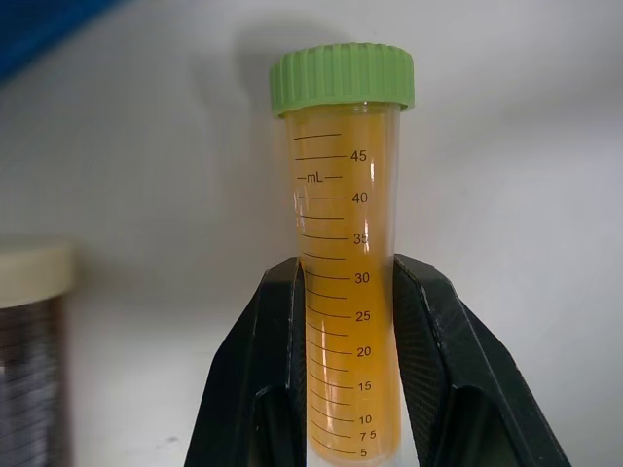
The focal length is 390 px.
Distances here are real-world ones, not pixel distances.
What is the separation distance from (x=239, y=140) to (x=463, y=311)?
76 millimetres

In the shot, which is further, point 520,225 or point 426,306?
point 520,225

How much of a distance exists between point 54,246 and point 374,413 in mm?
103

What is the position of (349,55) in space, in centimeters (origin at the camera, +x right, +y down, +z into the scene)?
(0.8, -3.7, 7.8)

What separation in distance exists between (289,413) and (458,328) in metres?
0.03

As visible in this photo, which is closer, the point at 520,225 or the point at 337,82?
the point at 337,82

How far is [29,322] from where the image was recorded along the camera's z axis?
11.4cm

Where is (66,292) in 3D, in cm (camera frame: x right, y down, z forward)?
(-7.5, 1.7, 11.7)

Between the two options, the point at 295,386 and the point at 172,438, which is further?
the point at 172,438

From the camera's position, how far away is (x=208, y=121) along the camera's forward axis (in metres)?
0.11

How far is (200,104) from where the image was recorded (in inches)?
4.35

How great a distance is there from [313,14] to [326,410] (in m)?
0.11

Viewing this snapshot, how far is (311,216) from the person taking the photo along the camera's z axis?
0.296ft

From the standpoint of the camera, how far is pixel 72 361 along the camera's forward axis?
12.1 centimetres

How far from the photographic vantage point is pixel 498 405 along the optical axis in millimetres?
57

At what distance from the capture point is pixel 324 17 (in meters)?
0.11

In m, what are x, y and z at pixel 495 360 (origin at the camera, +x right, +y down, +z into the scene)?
(0.030, 0.021, 0.063)

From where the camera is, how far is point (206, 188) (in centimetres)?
11.3

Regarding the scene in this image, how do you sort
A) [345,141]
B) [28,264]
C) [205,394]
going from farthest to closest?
[28,264], [345,141], [205,394]

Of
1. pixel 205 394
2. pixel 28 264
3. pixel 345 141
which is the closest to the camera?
pixel 205 394

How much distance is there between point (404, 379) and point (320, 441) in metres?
0.04

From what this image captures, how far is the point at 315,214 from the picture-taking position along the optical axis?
0.293ft

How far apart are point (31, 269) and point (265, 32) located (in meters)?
0.09
